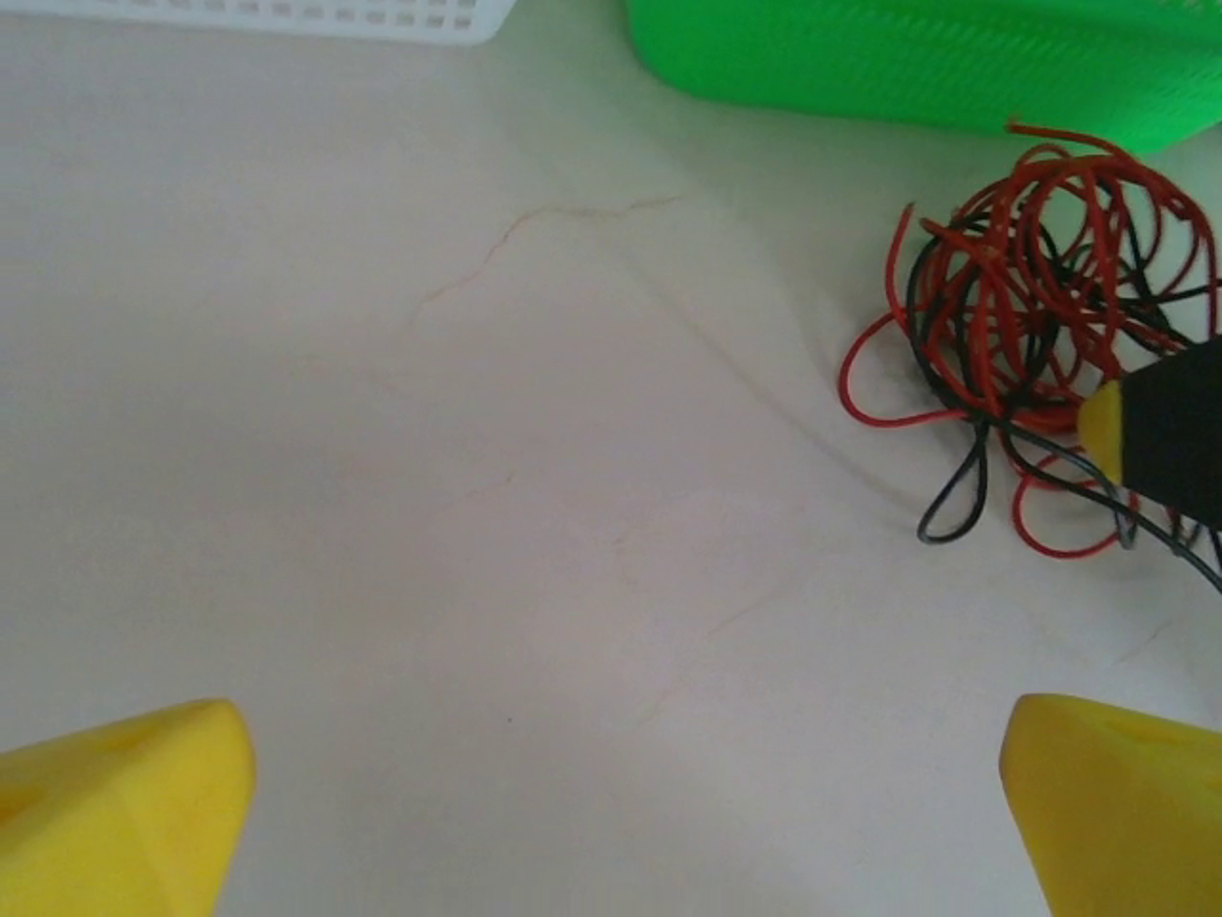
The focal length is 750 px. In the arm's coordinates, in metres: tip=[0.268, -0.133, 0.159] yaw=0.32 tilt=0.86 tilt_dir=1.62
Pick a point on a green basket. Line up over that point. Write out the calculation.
Green basket: pixel (1127, 71)
Where the gripper would land: (483, 742)
Gap right in the picture ≈ 0.237 m
Gap up in the picture ≈ 0.252 m
Picture right, in the arm's axes = (cos(yaw), sin(yaw)) = (cos(0.32), sin(0.32)) = (0.949, 0.315)
Picture up, in the arm's axes = (-sin(yaw), cos(yaw)) = (-0.315, 0.949)
Move = gap right × picture right + gap up × picture up = 0.237 × (0.949, 0.315) + 0.252 × (-0.315, 0.949) = (0.146, 0.314) m
New position = tip + move = (0.268, -0.133) + (0.146, 0.314) = (0.414, 0.181) m
Length of the move = √(0.146² + 0.314²) = 0.346 m
Lined up before the move (within 0.02 m)? 0.346 ≥ 0.02, so no
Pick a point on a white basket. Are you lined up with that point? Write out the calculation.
White basket: pixel (430, 29)
Where the gripper would land: (483, 742)
Gap right in the picture ≈ -0.036 m
Gap up in the picture ≈ 0.250 m
Picture right, in the arm's axes = (cos(yaw), sin(yaw)) = (cos(0.32), sin(0.32)) = (0.949, 0.315)
Picture up, in the arm's axes = (-sin(yaw), cos(yaw)) = (-0.315, 0.949)
Move = gap right × picture right + gap up × picture up = -0.036 × (0.949, 0.315) + 0.250 × (-0.315, 0.949) = (-0.113, 0.226) m
New position = tip + move = (0.268, -0.133) + (-0.113, 0.226) = (0.155, 0.093) m
Length of the move = √((-0.113)² + 0.226²) = 0.253 m
Lined up (within 0.02 m)? 0.253 ≥ 0.02, so no
